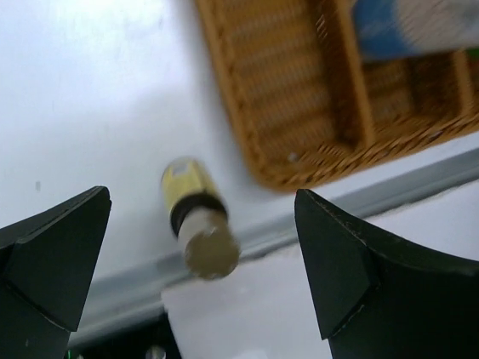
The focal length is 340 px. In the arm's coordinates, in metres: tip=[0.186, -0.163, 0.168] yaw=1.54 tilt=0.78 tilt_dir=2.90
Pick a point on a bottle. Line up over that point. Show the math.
Bottle: at (195, 221)
Going straight down, the gripper lands at: (172, 155)
Gap right in the picture ≈ 0.001 m
Gap up in the picture ≈ -0.018 m
Picture right, in the arm's axes = (cos(yaw), sin(yaw)) = (cos(1.54), sin(1.54)) = (0.031, 1.000)
Picture up, in the arm's axes = (-sin(yaw), cos(yaw)) = (-1.000, 0.031)
Move = gap right × picture right + gap up × picture up = 0.001 × (0.031, 1.000) + (-0.018) × (-1.000, 0.031) = (0.018, 0.000) m
New position = tip + move = (0.186, -0.163) + (0.018, 0.000) = (0.204, -0.163) m
Distance to move = √(0.018² + 0.000²) = 0.018 m
Lined up to begin with (within 0.02 m)? 0.018 < 0.02, so yes
